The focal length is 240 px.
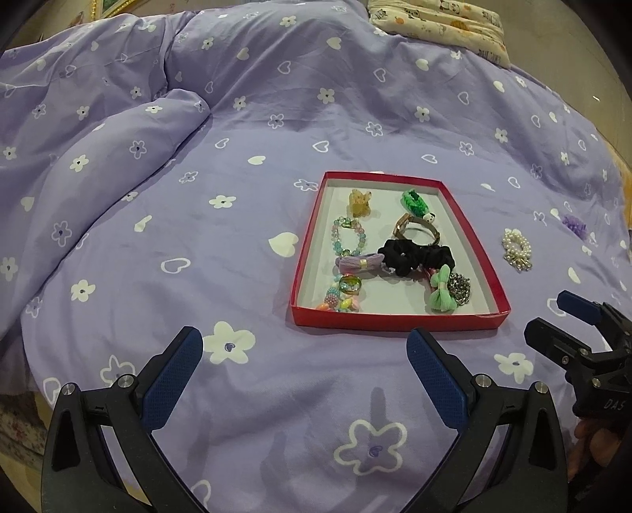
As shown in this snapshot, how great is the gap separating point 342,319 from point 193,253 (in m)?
0.200

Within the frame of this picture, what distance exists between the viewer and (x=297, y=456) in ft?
0.361

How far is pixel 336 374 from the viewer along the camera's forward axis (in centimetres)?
14.5

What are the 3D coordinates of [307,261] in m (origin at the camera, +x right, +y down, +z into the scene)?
(0.003, 0.001, 0.270)

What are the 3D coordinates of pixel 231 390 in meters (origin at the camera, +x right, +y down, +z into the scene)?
(-0.052, 0.092, 0.149)

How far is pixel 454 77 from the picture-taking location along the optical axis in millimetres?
416

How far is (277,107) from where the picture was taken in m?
0.522

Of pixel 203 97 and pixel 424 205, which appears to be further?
pixel 203 97

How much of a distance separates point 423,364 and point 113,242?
16.30 inches

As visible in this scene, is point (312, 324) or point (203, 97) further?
point (203, 97)

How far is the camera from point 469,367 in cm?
14.5

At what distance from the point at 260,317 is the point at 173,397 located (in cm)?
14.0

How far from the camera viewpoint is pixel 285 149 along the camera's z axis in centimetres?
49.3

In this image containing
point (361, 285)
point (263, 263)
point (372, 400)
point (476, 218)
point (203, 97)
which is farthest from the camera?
point (203, 97)

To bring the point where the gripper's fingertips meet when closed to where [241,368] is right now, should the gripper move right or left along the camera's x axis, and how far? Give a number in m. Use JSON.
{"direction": "left", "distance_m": 0.047}

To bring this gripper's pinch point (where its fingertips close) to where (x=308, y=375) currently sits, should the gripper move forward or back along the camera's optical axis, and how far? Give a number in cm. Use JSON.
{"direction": "forward", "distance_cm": 1.9}

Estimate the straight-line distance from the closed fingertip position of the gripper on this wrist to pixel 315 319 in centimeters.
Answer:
7.6

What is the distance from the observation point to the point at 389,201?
37.1 centimetres

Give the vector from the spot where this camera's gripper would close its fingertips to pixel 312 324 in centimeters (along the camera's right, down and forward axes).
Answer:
(0.6, 2.1, 7.7)

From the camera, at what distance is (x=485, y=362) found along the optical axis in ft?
0.483

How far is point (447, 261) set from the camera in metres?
0.231

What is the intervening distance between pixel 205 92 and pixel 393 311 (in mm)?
747

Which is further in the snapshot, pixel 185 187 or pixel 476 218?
pixel 185 187

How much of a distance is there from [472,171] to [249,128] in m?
0.545

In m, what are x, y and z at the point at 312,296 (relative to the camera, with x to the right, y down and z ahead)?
(0.007, 0.035, 0.234)

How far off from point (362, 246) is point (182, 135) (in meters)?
0.548

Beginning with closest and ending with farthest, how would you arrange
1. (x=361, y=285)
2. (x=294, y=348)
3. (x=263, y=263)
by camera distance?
(x=294, y=348) → (x=361, y=285) → (x=263, y=263)
